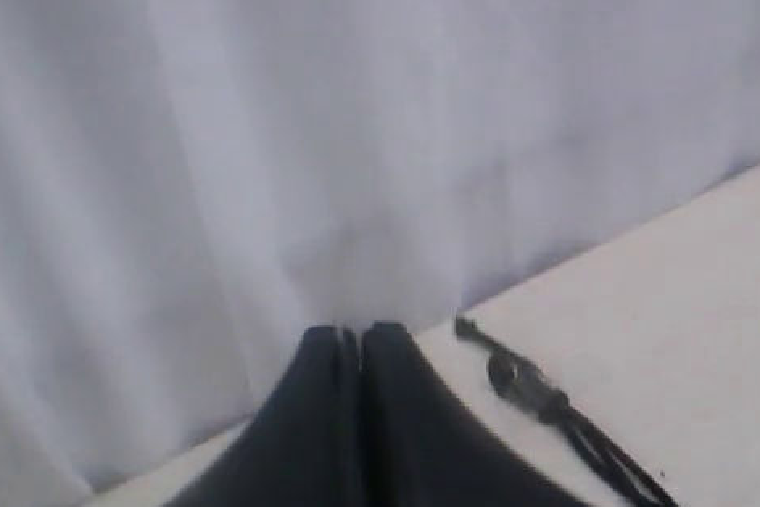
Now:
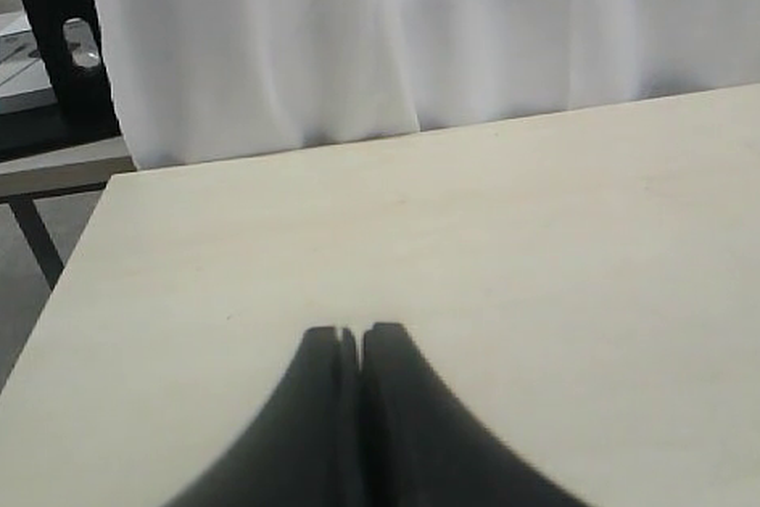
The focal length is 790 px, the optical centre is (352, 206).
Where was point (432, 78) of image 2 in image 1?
[93, 434]
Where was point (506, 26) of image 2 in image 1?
[164, 358]
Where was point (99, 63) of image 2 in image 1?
out of view
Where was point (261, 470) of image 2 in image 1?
on the gripper
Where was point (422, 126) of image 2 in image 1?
[97, 482]
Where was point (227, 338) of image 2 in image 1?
out of view
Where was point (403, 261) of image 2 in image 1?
out of view
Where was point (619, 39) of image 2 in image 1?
[290, 332]
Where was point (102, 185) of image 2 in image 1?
out of view
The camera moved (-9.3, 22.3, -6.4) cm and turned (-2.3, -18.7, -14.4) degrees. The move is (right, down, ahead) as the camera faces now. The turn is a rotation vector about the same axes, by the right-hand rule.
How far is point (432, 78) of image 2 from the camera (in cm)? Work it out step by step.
Match in image 1: (93, 434)
Lens distortion: small
Without the rotation = (93, 434) rotated by (2.3, 18.7, 14.4) degrees = (317, 352)
Parallax in y = 352 - 78 = 274 px
Pixels from centre = 352 - 206 = 146 px
Depth = (focal length * move down - pixels from centre * move ahead) / parallax = (790 * 22.3 - 146 * (-6.4)) / 274 = (17617 - (-934.4)) / 274 = 18551.4 / 274 = 67.7 cm
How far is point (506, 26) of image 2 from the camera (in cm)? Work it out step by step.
Match in image 1: (164, 358)
Lens distortion: small
Without the rotation = (164, 358) rotated by (2.3, 18.7, 14.4) degrees = (396, 304)
Parallax in y = 304 - 26 = 278 px
Pixels from centre = 304 - 206 = 98 px
Depth = (focal length * move down - pixels from centre * move ahead) / parallax = (790 * 22.3 - 98 * (-6.4)) / 278 = (17617 - (-627.2)) / 278 = 18244.2 / 278 = 65.6 cm
